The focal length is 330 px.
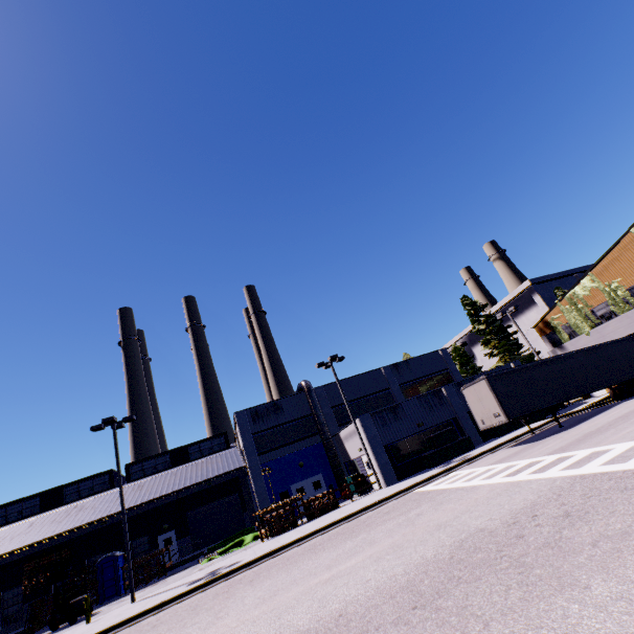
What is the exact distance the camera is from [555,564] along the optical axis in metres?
5.35

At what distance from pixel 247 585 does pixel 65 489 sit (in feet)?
106

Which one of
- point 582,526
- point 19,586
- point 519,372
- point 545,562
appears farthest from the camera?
point 19,586

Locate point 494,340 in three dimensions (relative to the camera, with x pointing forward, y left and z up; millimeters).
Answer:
(35280, -18817, -2628)

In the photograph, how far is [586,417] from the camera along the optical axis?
63.4 ft

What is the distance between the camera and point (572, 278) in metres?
51.4

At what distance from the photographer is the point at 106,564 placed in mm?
25276

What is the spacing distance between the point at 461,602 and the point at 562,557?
1848mm

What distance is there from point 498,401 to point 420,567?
47.6ft

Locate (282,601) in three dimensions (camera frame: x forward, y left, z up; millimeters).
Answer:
(9032, 926, -7795)

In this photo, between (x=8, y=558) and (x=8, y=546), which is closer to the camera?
(x=8, y=546)

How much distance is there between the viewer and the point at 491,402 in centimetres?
1985

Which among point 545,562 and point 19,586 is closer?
point 545,562

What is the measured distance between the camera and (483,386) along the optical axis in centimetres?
2021

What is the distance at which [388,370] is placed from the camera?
36332mm

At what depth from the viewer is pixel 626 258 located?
24.9m

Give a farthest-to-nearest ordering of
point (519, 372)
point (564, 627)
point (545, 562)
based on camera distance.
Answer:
point (519, 372) → point (545, 562) → point (564, 627)

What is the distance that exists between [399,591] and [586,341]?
101 ft

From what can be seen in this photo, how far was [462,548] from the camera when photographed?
7.55 metres

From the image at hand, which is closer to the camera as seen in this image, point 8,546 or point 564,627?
point 564,627

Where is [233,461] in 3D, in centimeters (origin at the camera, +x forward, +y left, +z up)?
(3186, 794, -1397)

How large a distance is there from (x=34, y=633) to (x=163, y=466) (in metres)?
15.0

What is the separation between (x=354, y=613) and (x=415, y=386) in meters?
31.6
